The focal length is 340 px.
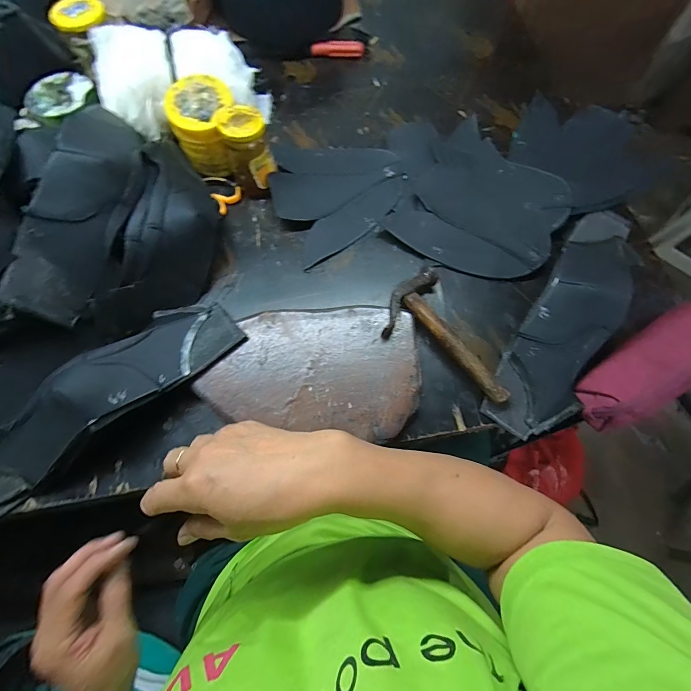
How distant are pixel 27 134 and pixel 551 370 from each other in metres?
0.640

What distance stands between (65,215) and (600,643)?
56.1 cm

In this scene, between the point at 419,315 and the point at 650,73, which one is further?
the point at 650,73

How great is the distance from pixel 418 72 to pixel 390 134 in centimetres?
17.0

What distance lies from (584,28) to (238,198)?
5.772 feet

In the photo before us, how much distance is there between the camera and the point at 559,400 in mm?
394

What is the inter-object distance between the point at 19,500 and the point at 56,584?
15.9cm

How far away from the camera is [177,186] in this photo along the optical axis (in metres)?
0.440

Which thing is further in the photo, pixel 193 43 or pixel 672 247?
pixel 672 247

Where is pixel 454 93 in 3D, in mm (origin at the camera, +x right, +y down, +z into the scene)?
(191, -440, 596)

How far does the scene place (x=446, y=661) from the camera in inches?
7.57

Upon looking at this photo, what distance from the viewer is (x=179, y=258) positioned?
43.1 cm

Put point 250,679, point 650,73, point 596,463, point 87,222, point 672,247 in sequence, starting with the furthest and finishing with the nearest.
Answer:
point 650,73, point 672,247, point 596,463, point 87,222, point 250,679

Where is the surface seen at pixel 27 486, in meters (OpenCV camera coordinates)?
(-0.353, 0.157, 0.378)

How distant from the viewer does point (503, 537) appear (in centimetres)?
25.0

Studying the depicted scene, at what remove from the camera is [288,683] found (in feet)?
0.703

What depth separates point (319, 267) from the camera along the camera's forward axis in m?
0.483

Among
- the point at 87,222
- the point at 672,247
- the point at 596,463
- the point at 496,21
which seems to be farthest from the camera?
the point at 672,247

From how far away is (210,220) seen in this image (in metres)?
0.443

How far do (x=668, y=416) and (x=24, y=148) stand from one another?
1618mm

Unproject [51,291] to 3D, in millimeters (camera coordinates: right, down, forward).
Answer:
(-327, -60, 380)

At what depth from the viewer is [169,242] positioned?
16.29 inches
